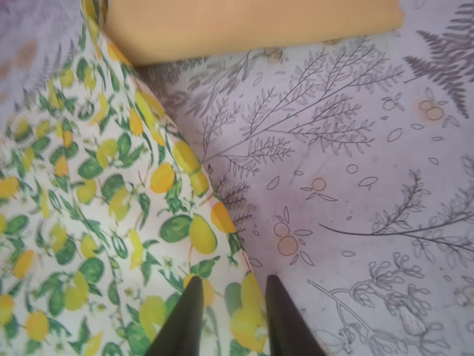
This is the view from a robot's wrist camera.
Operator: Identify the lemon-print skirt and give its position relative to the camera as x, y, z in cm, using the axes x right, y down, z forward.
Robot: (-13.4, 4.2, 18.9)
